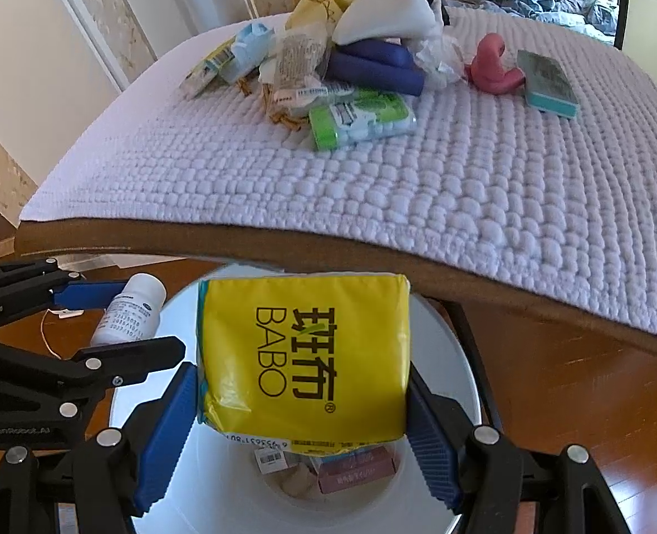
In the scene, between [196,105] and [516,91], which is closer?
[516,91]

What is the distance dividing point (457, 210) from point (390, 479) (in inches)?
13.22

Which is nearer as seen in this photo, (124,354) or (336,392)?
(336,392)

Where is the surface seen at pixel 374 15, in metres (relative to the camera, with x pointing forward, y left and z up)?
(0.204, -0.038, 0.187)

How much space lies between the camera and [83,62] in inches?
24.61

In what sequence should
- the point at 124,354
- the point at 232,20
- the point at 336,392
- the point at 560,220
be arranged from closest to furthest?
1. the point at 336,392
2. the point at 124,354
3. the point at 560,220
4. the point at 232,20

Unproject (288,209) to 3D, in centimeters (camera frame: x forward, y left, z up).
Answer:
(20.3, 2.4, 3.4)

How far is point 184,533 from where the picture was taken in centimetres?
21.1

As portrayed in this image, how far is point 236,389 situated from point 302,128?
0.204 metres

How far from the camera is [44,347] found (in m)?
1.246

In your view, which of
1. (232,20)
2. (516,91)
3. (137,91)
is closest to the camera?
(516,91)

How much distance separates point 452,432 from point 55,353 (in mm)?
1795

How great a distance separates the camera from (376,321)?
10.4 cm

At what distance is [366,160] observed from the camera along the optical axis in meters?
0.214

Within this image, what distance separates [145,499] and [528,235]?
0.648 feet

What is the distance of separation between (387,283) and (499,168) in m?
0.144

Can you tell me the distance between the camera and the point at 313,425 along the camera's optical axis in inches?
3.99

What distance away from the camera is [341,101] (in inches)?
9.15

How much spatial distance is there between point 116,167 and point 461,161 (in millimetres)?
306

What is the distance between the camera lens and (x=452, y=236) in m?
0.172

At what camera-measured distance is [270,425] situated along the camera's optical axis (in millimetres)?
102

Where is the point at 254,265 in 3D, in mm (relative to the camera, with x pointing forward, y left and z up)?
(203, 44, 1)

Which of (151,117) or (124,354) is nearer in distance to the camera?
(124,354)
